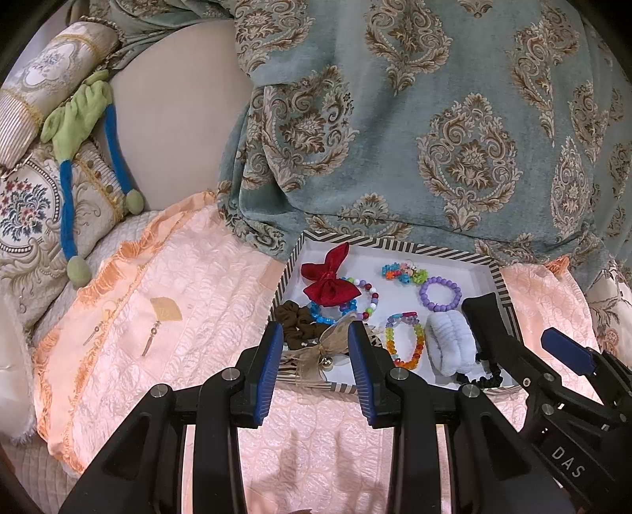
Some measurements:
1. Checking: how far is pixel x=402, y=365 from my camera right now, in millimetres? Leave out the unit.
247
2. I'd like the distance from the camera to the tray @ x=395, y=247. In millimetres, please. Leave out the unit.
366
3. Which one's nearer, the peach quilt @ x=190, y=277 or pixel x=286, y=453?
pixel x=286, y=453
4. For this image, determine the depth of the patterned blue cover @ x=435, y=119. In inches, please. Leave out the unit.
12.9
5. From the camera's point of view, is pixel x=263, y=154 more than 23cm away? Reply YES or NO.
YES
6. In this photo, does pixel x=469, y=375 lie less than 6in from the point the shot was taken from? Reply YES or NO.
NO
